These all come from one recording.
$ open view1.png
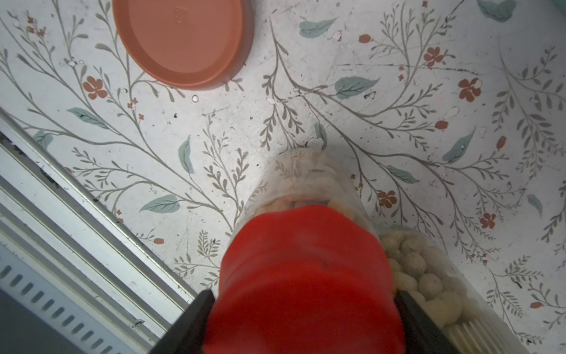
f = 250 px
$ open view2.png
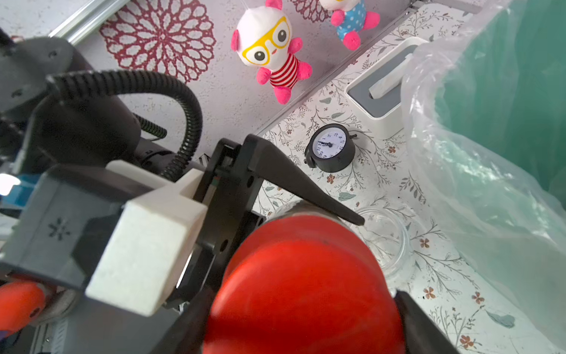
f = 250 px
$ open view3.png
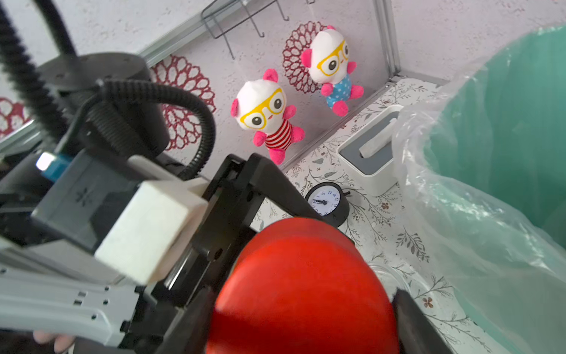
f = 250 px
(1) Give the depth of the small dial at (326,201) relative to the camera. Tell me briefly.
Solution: The small dial at (326,201) sits 0.504 m from the camera.
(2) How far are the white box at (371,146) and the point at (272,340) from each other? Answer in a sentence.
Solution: The Euclidean distance from the white box at (371,146) to the point at (272,340) measures 0.453 m.
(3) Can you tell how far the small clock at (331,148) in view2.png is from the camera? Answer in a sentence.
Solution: The depth at the small clock at (331,148) in view2.png is 0.489 m.
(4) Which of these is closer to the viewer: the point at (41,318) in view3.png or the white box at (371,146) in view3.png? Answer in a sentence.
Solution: Between the white box at (371,146) in view3.png and the point at (41,318) in view3.png, the nearer to the camera turns out to be the point at (41,318) in view3.png.
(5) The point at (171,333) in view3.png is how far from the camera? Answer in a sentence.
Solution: The point at (171,333) in view3.png sits 0.077 m from the camera.
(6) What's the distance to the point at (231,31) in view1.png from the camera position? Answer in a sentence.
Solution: The estimated depth of the point at (231,31) in view1.png from the camera is 0.157 m.
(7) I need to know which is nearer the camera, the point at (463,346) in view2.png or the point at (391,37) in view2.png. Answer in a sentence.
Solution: In the comparison between the point at (463,346) in view2.png and the point at (391,37) in view2.png, the closer to the camera is the point at (463,346) in view2.png.
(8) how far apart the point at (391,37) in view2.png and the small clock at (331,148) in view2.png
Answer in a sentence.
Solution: The distance from the point at (391,37) in view2.png to the small clock at (331,148) in view2.png is 0.342 m.
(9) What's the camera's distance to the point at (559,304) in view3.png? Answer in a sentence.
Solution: The point at (559,304) in view3.png lies at roughly 0.123 m from the camera.
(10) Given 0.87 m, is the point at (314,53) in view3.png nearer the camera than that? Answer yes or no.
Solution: yes
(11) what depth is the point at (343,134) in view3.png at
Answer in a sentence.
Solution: In camera coordinates, the point at (343,134) in view3.png has a depth of 0.667 m.
